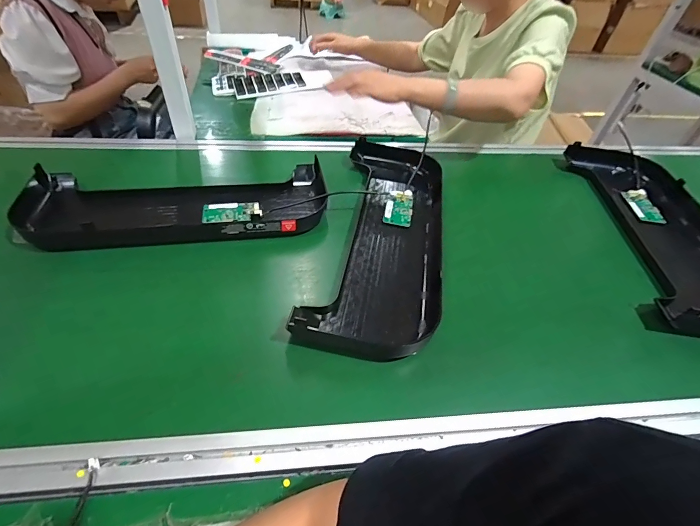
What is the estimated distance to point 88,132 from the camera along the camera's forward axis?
3.469 ft

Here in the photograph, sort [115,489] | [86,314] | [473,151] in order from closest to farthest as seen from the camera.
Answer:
[115,489] < [86,314] < [473,151]

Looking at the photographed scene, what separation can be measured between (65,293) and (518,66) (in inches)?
35.26

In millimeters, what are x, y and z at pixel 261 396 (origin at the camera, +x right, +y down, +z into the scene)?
(-145, 217, 568)

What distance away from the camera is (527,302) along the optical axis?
0.692m

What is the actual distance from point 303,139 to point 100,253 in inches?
19.45

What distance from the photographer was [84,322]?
17.05 inches

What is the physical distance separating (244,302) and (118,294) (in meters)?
0.186

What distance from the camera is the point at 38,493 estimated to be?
1.022ft

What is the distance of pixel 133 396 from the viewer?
1.479 ft

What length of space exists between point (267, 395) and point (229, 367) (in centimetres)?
7.8

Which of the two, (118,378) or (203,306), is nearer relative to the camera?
(118,378)

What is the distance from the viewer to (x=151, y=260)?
1.705ft

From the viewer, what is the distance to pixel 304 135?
840mm

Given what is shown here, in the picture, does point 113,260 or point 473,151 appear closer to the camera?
point 113,260

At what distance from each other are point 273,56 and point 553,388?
120.8cm

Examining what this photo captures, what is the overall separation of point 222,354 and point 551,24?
93.3 centimetres

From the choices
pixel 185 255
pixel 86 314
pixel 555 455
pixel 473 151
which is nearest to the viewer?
pixel 555 455

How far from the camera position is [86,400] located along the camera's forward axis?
0.405 m

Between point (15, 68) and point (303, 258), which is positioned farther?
point (15, 68)

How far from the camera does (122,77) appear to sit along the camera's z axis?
1.024m

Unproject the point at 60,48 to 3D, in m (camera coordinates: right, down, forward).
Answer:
(-0.761, -0.561, 0.906)

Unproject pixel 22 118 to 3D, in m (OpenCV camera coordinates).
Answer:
(-1.314, -0.577, 1.370)
